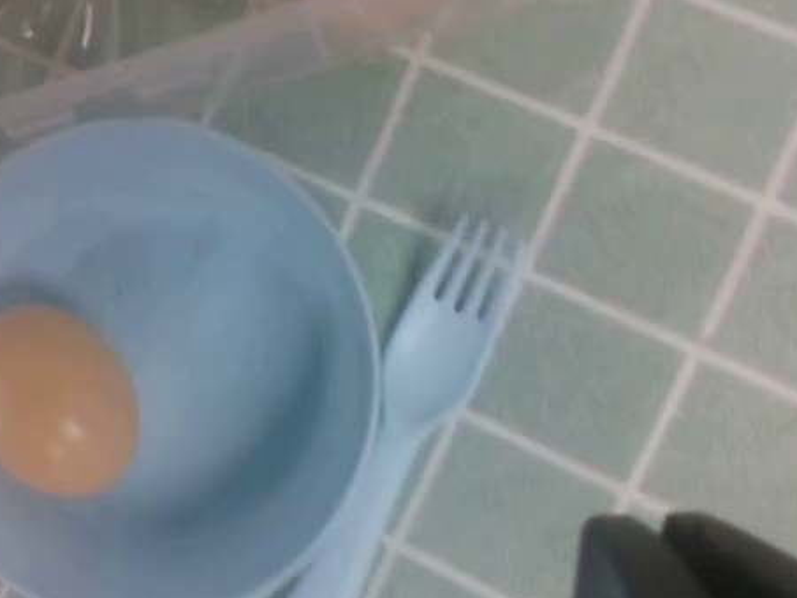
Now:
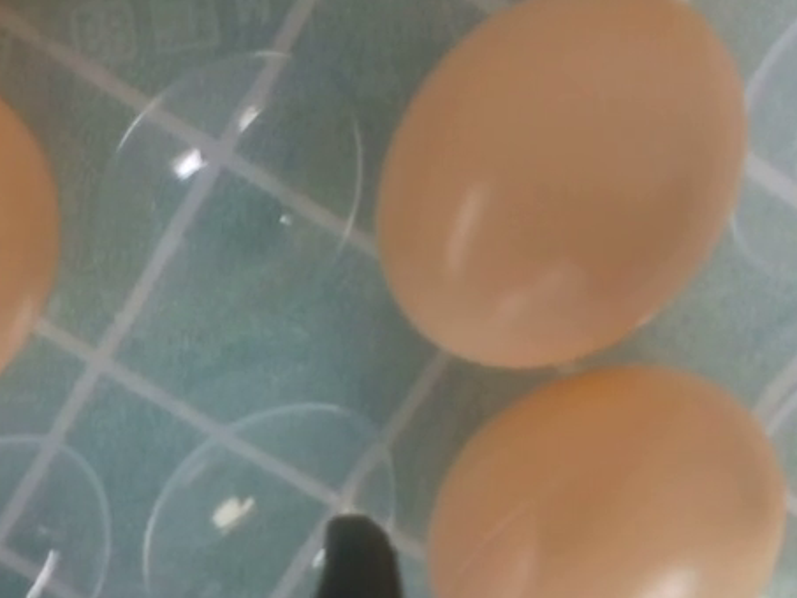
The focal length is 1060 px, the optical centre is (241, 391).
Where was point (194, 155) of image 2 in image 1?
out of view
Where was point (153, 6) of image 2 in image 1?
out of view
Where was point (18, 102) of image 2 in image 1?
out of view
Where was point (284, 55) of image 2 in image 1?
out of view
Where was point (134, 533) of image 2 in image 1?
[128, 40]
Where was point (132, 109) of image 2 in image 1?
out of view
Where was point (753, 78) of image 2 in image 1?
out of view
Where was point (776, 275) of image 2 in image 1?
out of view
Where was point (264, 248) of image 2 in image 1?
out of view
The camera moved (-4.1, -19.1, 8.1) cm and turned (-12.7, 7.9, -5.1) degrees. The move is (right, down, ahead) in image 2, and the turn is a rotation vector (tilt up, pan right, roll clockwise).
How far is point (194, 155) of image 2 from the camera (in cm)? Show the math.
Same point in image 1: out of view, so can't triangulate
Estimated depth ~ 16.8 cm
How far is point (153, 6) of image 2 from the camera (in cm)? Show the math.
Same point in image 1: out of view, so can't triangulate
Estimated depth ~ 16.2 cm
